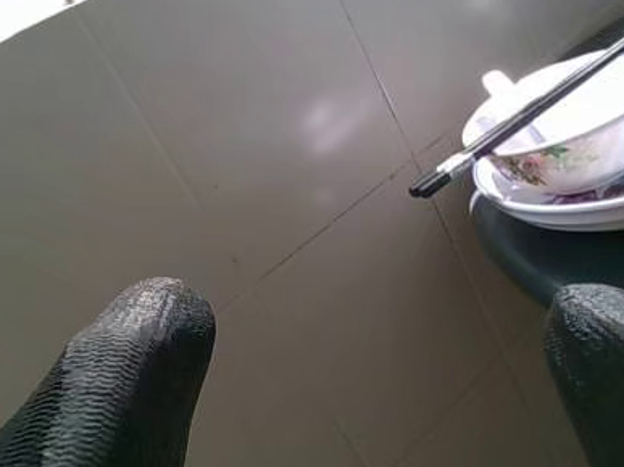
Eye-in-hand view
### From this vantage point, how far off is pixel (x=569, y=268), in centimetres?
34.6

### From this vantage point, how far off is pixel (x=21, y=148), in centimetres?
40.8

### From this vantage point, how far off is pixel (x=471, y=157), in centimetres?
37.4

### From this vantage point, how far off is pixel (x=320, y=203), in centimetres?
52.3

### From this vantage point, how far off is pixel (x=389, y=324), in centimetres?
57.1

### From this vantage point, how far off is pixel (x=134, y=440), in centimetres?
6.8

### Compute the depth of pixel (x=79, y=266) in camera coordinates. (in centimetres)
43.2

